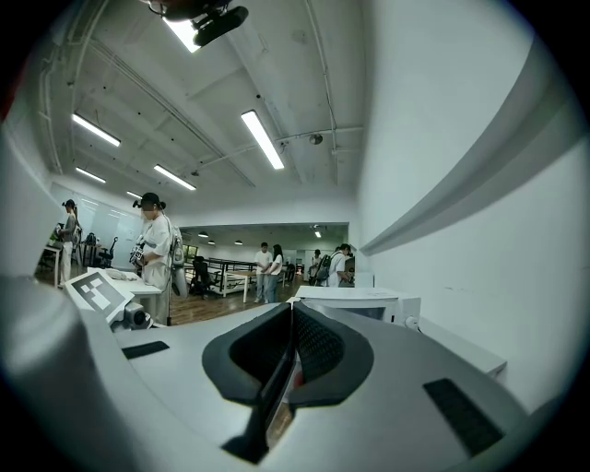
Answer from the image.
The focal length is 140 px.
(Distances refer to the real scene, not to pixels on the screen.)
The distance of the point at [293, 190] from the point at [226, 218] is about 2.22 m.
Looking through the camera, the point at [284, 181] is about 3.68 m away.
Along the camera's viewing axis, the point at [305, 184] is 3.52 m out.
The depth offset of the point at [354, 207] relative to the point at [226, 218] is -1.01 m.
